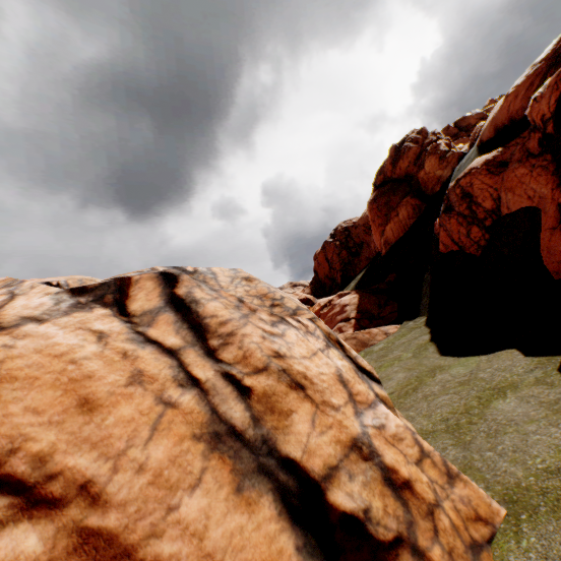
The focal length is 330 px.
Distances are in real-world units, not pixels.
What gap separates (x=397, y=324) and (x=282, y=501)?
18162mm

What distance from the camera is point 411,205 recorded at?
31.7m

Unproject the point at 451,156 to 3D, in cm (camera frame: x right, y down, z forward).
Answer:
(1404, -1011, 2682)

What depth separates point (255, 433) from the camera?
484 cm

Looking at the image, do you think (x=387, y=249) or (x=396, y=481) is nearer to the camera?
(x=396, y=481)

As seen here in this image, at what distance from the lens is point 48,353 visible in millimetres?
4715

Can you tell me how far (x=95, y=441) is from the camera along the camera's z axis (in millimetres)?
4024

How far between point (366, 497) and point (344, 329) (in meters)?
19.7

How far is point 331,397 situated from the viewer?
5.99m

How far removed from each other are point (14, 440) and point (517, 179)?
18546 millimetres

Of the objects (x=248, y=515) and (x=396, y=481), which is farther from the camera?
(x=396, y=481)

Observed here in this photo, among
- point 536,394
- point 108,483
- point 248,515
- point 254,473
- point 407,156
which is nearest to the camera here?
point 108,483

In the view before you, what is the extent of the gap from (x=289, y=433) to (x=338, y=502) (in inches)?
45.8

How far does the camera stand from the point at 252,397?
5.26m

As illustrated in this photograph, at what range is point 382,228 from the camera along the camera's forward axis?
35.3m

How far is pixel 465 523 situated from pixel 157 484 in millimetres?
4839

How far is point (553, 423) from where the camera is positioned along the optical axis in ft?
22.1

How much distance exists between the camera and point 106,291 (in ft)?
20.5

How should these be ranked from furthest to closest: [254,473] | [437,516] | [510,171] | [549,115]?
[510,171] > [549,115] > [437,516] > [254,473]

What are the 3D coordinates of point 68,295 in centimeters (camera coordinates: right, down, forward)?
(-383, 28, 595)

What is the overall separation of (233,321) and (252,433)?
7.47 feet

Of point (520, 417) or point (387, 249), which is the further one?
point (387, 249)

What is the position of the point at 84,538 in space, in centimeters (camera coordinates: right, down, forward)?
(-206, 272, 335)
